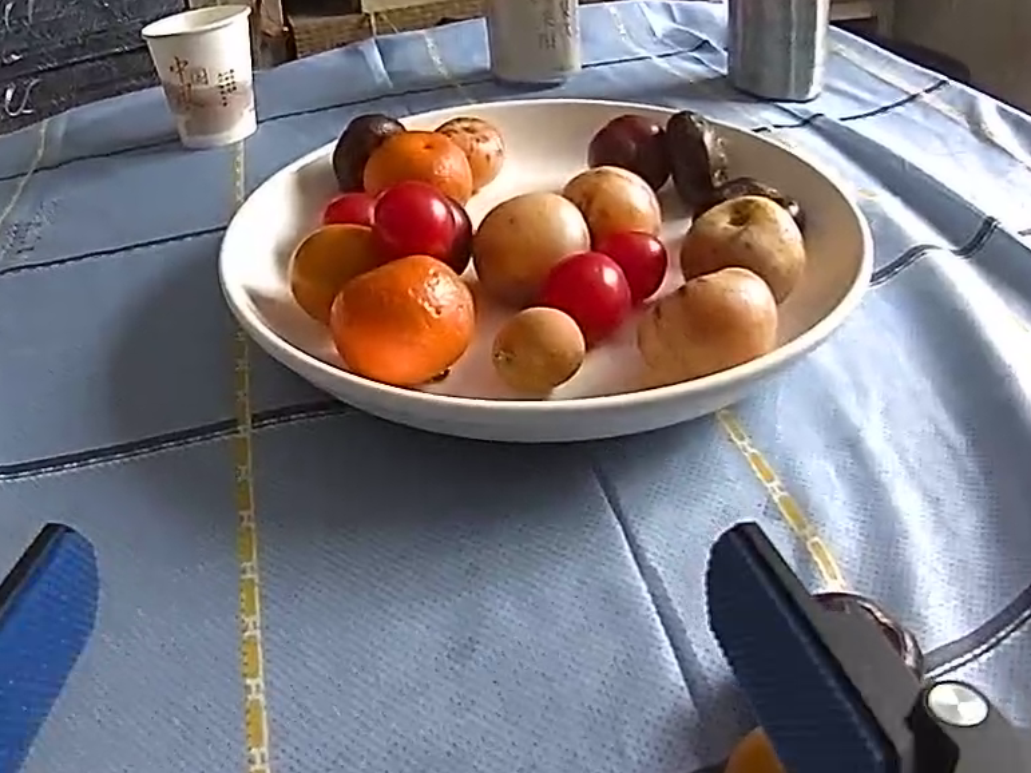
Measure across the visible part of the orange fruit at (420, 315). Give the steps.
Actual span ≈ 4.6 cm
Edges: (338, 351), (471, 294)
Span in pixels = √((471 − 338)² + (351 − 294)²) = 145 px
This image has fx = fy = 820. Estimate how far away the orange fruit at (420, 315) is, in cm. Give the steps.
Depth = focal length × actual span ÷ span in pixels = 820 × 4.6 ÷ 145 = 26.0 cm
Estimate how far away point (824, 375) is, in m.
0.263
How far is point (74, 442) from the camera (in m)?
0.282
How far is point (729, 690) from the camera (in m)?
0.172
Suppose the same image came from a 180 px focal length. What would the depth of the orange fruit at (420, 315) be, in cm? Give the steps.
Depth = focal length × actual span ÷ span in pixels = 180 × 4.6 ÷ 145 = 5.7 cm
